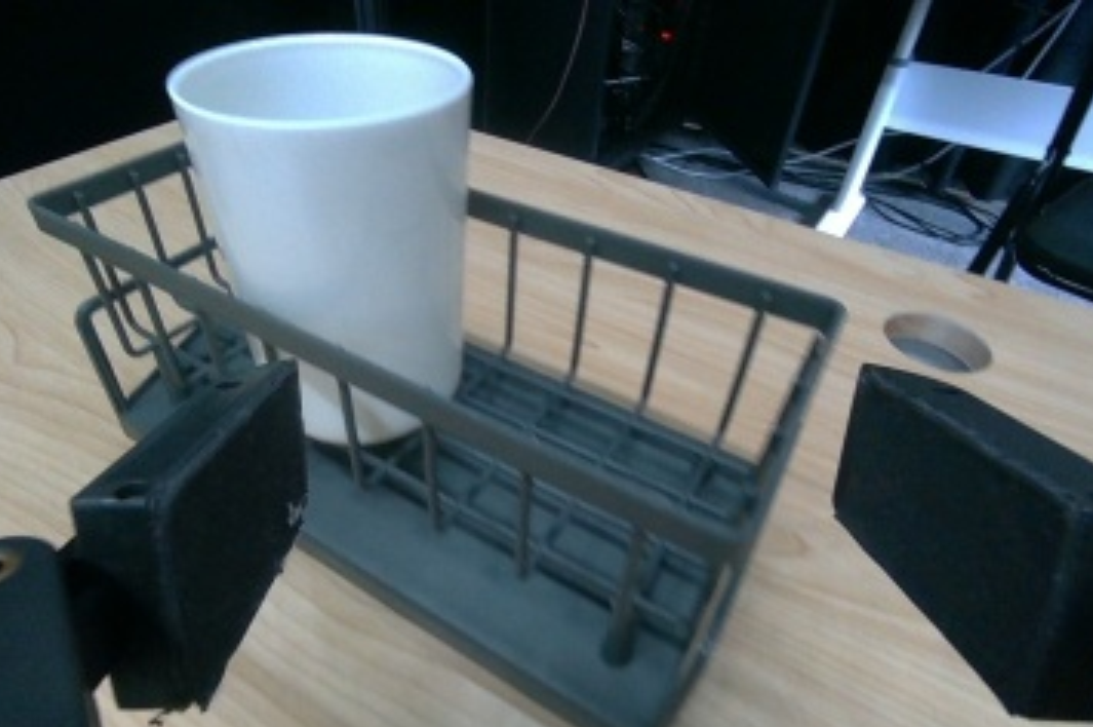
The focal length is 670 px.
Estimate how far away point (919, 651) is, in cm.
21.1
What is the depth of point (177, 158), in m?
0.24
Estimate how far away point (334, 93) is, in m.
0.20
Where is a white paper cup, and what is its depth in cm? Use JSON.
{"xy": [294, 146], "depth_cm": 14.2}
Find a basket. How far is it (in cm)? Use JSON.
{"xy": [524, 531], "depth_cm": 16.4}
